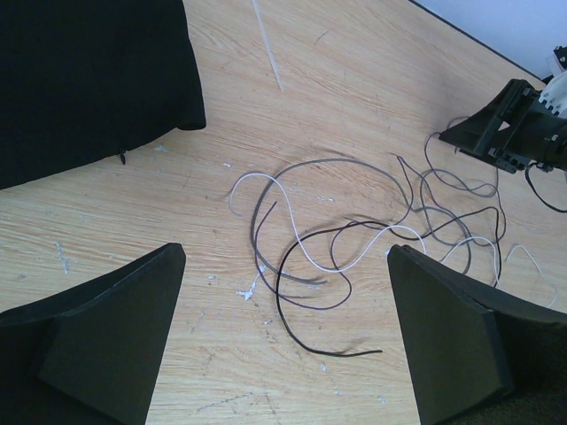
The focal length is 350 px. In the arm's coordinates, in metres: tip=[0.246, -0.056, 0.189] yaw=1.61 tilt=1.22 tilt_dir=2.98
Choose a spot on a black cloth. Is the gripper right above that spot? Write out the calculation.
Black cloth: at (99, 75)
Where the gripper would land: (176, 284)
Gap right in the image ≈ -0.083 m
Gap up in the image ≈ 0.157 m
Image right, in the arm's axes = (cos(yaw), sin(yaw)) = (cos(1.61), sin(1.61)) = (-0.039, 0.999)
Image up, in the arm's axes = (-sin(yaw), cos(yaw)) = (-0.999, -0.039)
Move = gap right · image right + gap up · image up = -0.083 · (-0.039, 0.999) + 0.157 · (-0.999, -0.039) = (-0.154, -0.089) m
Target = tip + move = (0.246, -0.056) + (-0.154, -0.089) = (0.092, -0.145) m
Distance to move = √((-0.154)² + (-0.089)²) = 0.178 m
Lined up (within 0.02 m)? 0.178 ≥ 0.02, so no
